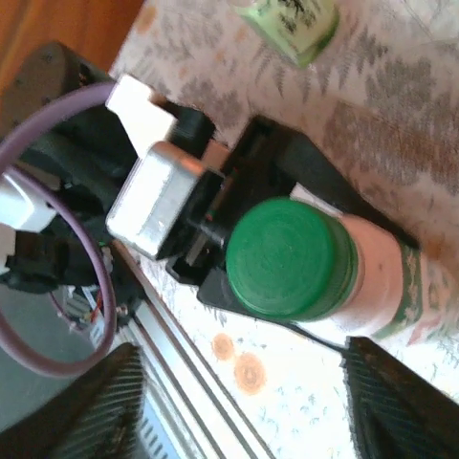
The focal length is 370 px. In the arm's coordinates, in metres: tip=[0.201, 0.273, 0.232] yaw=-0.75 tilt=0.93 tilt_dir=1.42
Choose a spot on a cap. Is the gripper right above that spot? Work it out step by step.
Cap: at (290, 256)
Where the gripper would land: (428, 336)
Gap right in the image ≈ 0.005 m (as if seen from straight overhead; perspective puts the point's pixel left of the landing spot)
Gap up in the image ≈ 0.028 m
Image right, in the arm's axes = (cos(yaw), sin(yaw)) = (cos(-0.75), sin(-0.75)) = (0.732, -0.682)
Image up, in the arm's axes = (-sin(yaw), cos(yaw)) = (0.682, 0.732)
Move = gap right × image right + gap up × image up = 0.005 × (0.732, -0.682) + 0.028 × (0.682, 0.732) = (0.023, 0.017) m
Goal = tip + move = (0.201, 0.273) + (0.023, 0.017) = (0.224, 0.290) m
Length of the move = √(0.023² + 0.017²) = 0.029 m
Lined up (within 0.02 m)? 0.029 ≥ 0.02, so no
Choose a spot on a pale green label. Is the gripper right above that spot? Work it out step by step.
Pale green label: at (290, 24)
Where the gripper would land: (428, 336)
Gap right in the image ≈ -0.053 m
Gap up in the image ≈ 0.240 m
Image right, in the arm's axes = (cos(yaw), sin(yaw)) = (cos(-0.75), sin(-0.75)) = (0.732, -0.682)
Image up, in the arm's axes = (-sin(yaw), cos(yaw)) = (0.682, 0.732)
Move = gap right × image right + gap up × image up = -0.053 × (0.732, -0.682) + 0.240 × (0.682, 0.732) = (0.125, 0.212) m
Goal = tip + move = (0.201, 0.273) + (0.125, 0.212) = (0.326, 0.485) m
Length of the move = √(0.125² + 0.212²) = 0.246 m
Lined up (within 0.02 m)? 0.246 ≥ 0.02, so no
